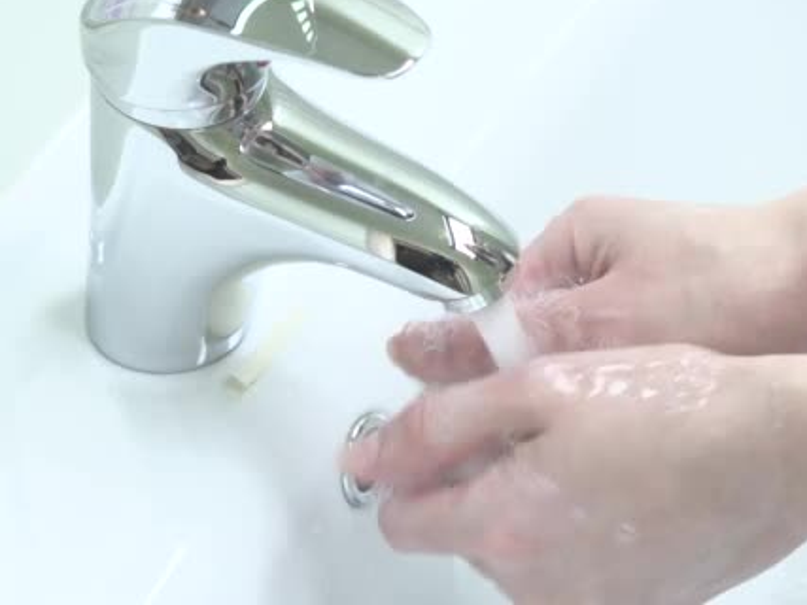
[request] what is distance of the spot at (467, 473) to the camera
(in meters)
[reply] 0.622 meters
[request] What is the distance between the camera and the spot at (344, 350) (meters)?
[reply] 0.643 meters
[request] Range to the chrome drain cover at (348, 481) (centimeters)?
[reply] 62.6 centimeters
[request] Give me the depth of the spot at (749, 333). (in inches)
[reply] 26.6 inches
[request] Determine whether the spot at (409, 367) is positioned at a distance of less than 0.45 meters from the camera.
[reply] No
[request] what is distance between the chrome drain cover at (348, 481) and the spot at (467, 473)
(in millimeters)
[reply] 34 millimeters
